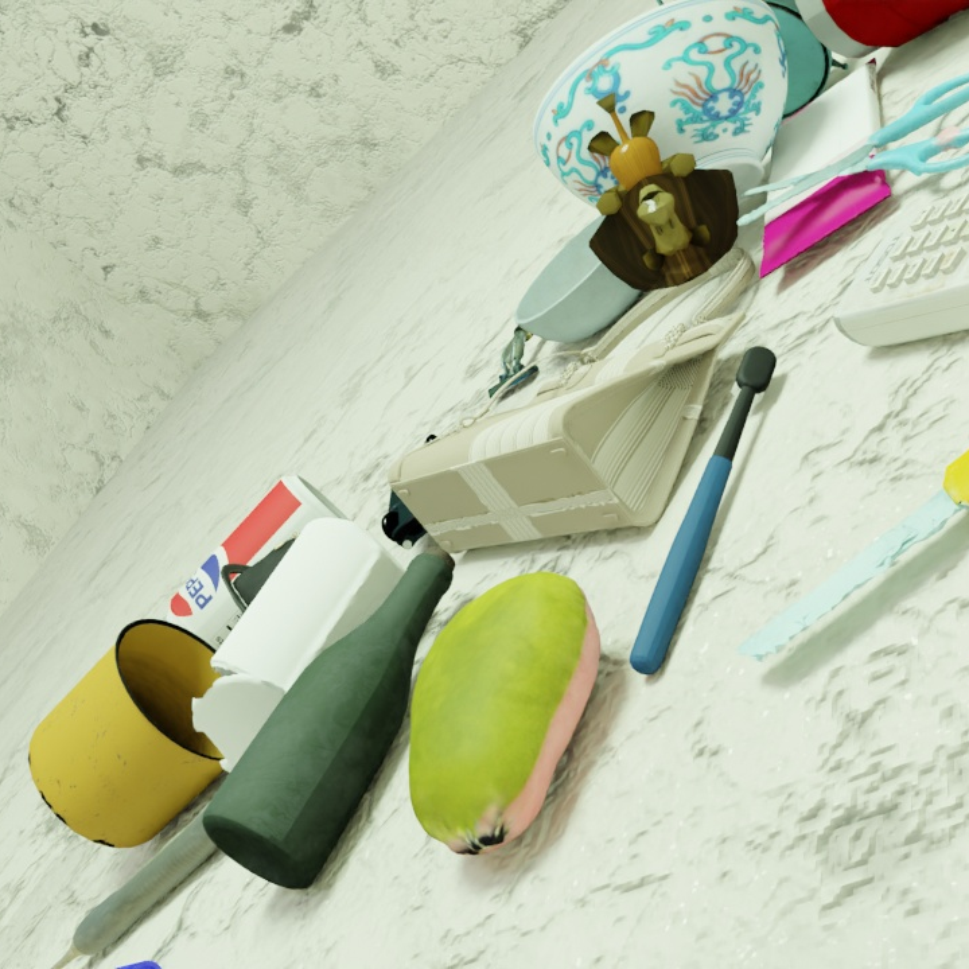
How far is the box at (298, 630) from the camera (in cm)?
62.4
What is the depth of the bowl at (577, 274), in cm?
76.8
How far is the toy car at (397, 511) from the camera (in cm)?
74.0
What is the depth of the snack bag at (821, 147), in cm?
64.0
